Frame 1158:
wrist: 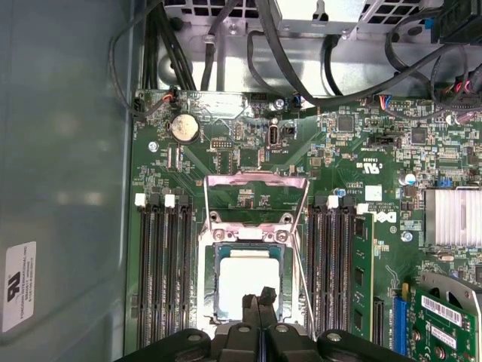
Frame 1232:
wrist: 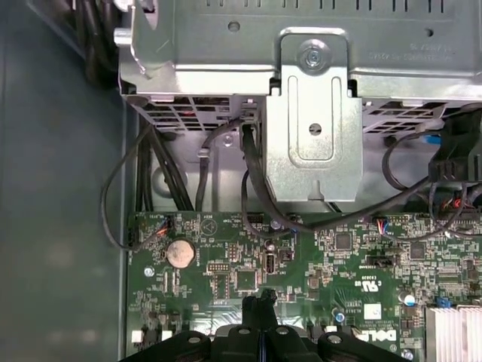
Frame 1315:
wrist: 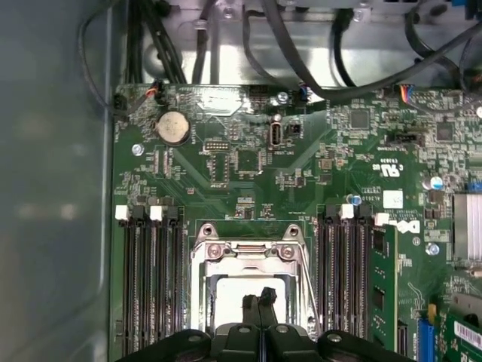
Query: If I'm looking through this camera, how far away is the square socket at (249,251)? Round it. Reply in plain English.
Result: The distance from the camera to the square socket at (249,251) is 19 cm.
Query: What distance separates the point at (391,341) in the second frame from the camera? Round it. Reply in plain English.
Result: The point at (391,341) in the second frame has a depth from the camera of 23 cm.
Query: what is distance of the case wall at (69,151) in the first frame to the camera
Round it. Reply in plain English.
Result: The case wall at (69,151) in the first frame is at a depth of 15 cm.
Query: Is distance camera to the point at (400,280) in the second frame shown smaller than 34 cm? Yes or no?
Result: yes
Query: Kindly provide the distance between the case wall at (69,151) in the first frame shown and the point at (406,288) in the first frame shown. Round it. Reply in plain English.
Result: Measured in 3D, the distance from the case wall at (69,151) in the first frame shown to the point at (406,288) in the first frame shown is 24 cm.
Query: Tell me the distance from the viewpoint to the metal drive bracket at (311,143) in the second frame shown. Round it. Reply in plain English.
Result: The camera sees the metal drive bracket at (311,143) in the second frame shown at a depth of 15 cm.
